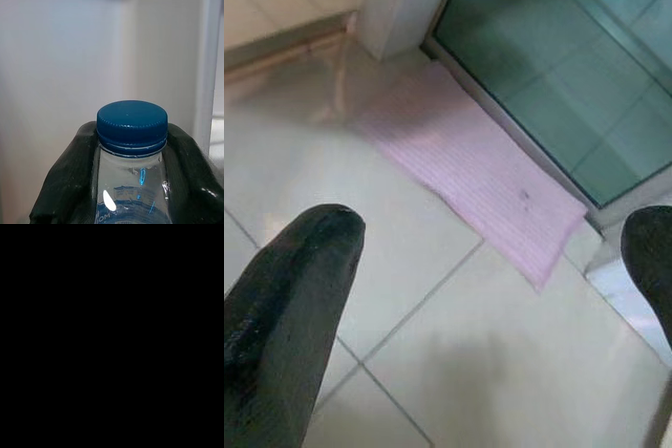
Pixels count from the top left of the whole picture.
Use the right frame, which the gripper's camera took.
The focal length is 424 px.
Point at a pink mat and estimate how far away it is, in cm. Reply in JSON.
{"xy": [474, 171], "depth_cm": 98.4}
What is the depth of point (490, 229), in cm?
93.9
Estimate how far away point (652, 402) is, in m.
0.925
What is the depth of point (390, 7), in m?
0.897
